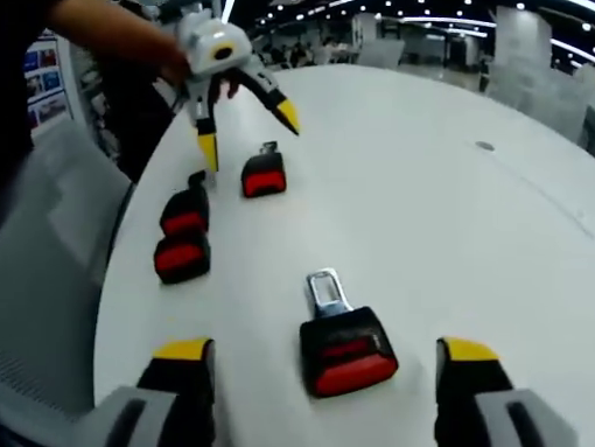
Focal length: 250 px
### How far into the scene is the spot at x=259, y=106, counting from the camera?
64.7 cm

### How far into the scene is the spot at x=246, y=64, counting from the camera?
26.1 cm

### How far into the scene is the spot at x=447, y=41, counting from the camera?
347.4 cm

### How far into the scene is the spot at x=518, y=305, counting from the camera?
12.8 cm

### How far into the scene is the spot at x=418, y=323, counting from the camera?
14.3 cm

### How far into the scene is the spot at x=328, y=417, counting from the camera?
10.7 cm

